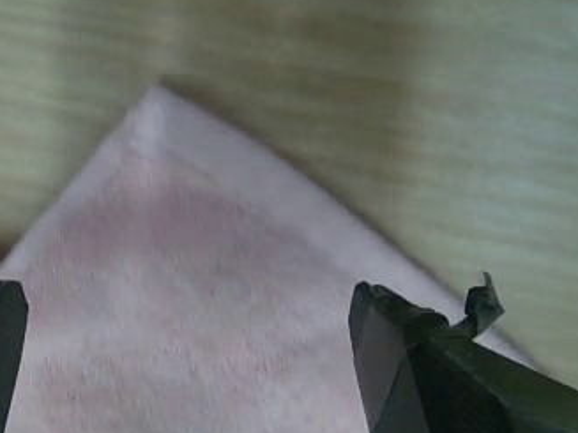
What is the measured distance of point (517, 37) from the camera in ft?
0.520

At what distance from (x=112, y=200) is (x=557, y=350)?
0.125 metres

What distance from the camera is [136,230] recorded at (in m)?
0.186

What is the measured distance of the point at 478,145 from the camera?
6.69 inches

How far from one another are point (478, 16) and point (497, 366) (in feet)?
0.280

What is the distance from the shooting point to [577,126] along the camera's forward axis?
16.6cm

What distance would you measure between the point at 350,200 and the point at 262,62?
0.136ft

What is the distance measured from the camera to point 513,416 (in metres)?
0.083

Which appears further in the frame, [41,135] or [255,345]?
[255,345]

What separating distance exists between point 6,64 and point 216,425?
0.123 meters

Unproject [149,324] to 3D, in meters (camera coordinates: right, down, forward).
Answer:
(-0.041, 0.032, 0.199)

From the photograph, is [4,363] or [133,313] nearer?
[4,363]

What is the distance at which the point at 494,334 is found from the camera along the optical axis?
0.629 feet

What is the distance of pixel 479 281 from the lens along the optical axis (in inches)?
7.31

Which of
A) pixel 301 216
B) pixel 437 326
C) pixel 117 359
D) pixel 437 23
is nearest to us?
pixel 437 326

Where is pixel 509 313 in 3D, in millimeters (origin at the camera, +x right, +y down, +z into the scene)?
(57, 25, 189)

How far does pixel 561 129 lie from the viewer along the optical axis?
0.548 ft

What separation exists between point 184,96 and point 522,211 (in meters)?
0.087

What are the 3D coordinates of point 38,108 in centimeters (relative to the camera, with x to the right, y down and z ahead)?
(-6.5, -2.8, 17.2)

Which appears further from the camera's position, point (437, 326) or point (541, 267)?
point (541, 267)

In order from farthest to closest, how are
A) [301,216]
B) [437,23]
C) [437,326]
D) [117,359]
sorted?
[117,359]
[301,216]
[437,23]
[437,326]

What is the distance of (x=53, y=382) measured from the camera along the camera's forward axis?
8.30 inches
